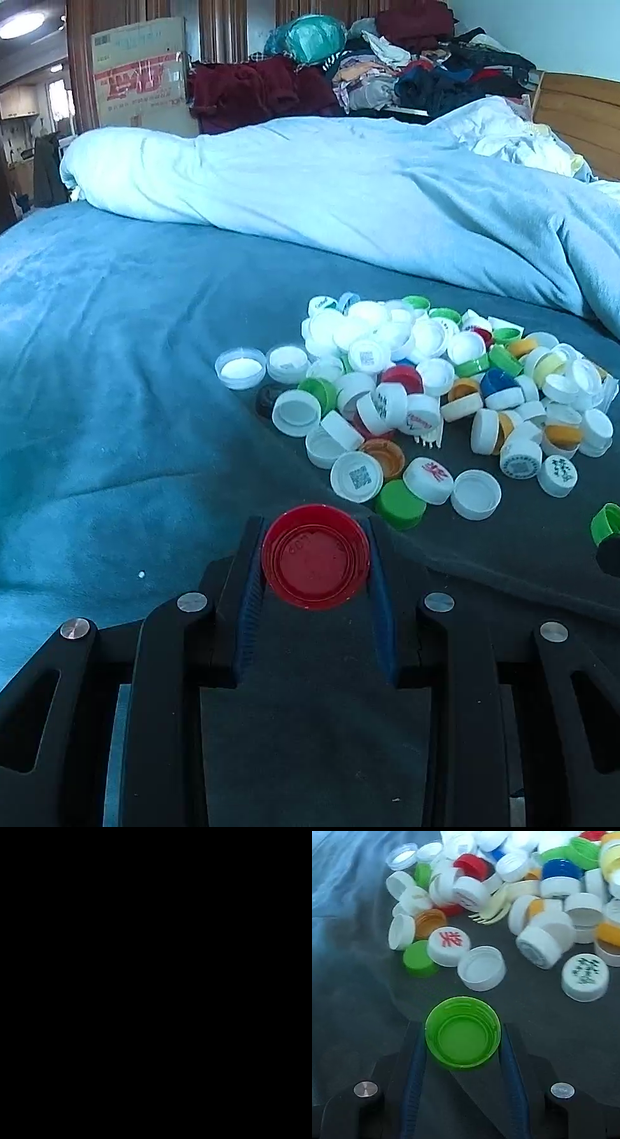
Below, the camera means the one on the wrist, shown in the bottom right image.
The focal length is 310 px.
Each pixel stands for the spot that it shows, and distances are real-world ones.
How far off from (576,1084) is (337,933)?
0.245 meters

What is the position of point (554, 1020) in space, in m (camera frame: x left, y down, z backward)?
(-0.053, 0.022, -0.179)

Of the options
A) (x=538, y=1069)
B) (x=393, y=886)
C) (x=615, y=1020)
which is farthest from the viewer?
(x=393, y=886)

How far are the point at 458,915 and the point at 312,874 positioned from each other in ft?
0.947

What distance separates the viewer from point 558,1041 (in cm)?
17.1

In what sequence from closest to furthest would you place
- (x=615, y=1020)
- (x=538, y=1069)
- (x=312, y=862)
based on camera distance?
1. (x=538, y=1069)
2. (x=615, y=1020)
3. (x=312, y=862)

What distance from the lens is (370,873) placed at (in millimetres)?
335

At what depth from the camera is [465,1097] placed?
167 mm

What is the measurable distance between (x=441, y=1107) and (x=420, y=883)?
0.194 m

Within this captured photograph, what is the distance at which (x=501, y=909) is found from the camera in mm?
242

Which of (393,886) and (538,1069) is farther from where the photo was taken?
(393,886)

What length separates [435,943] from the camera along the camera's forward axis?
21.8 centimetres

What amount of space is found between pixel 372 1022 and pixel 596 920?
6.66 inches

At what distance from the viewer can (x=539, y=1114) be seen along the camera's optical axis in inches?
2.93

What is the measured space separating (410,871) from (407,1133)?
0.952 feet

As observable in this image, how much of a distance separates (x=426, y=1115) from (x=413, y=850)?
0.287 m

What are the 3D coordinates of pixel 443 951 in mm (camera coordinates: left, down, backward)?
(15, -23, -214)

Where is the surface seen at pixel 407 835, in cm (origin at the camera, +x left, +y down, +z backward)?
(7.9, -19.8, -37.5)

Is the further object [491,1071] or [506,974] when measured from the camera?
[506,974]

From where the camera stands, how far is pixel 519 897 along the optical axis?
0.685 ft

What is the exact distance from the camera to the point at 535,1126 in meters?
0.071

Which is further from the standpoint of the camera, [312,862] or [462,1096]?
[312,862]

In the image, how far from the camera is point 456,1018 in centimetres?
12.1
